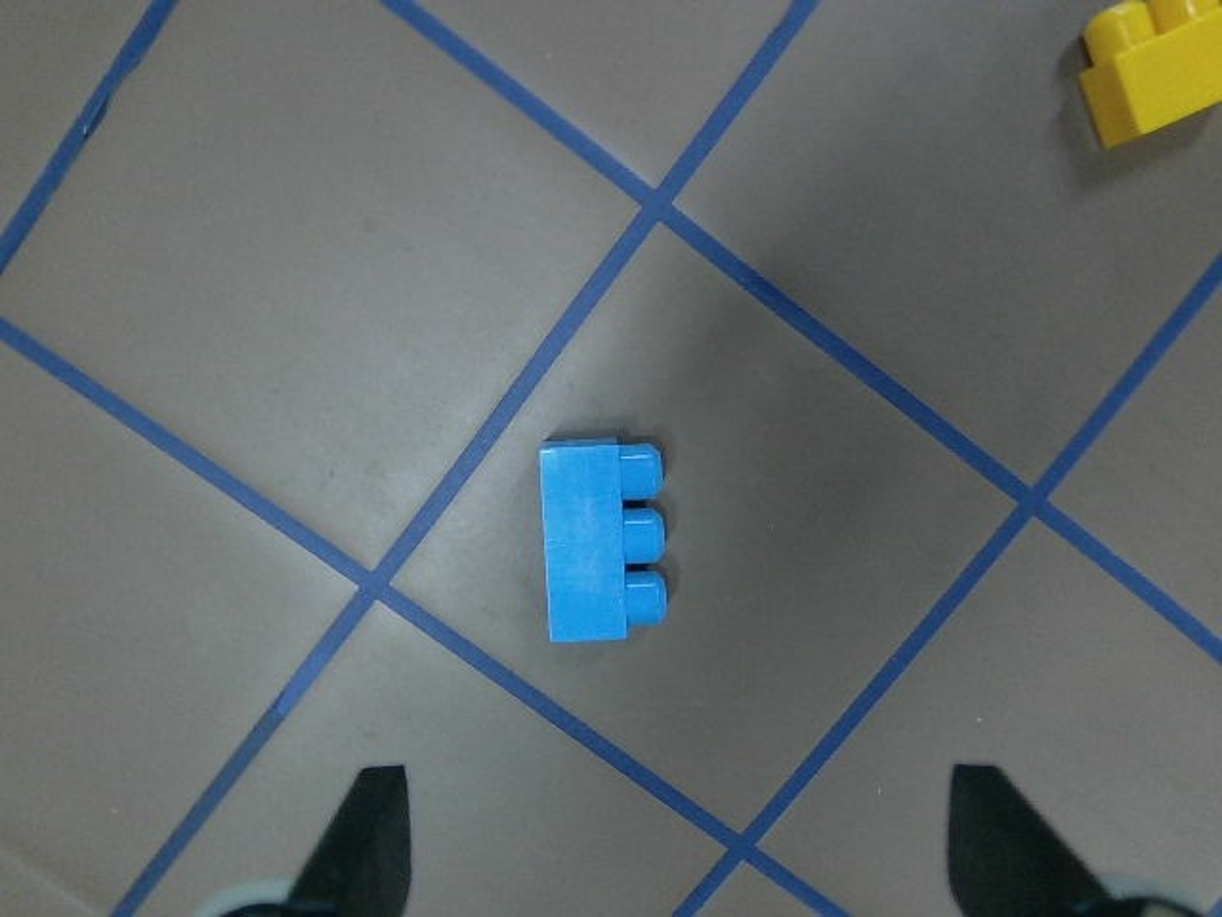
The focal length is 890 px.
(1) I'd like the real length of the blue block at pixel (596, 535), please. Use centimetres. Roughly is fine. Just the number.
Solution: 10
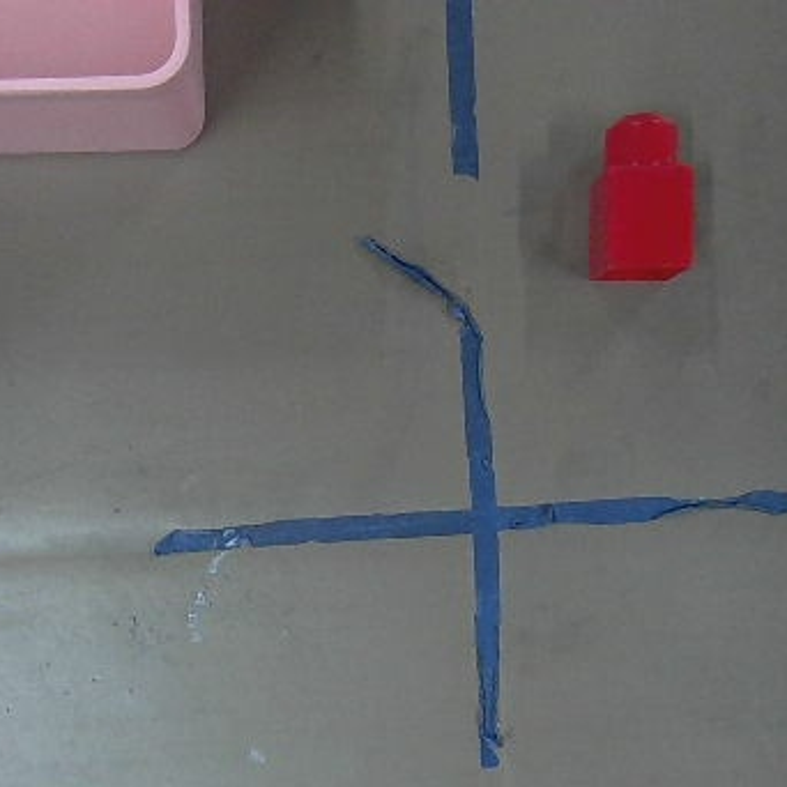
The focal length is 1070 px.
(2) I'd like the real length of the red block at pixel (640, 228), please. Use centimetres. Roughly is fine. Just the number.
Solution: 6
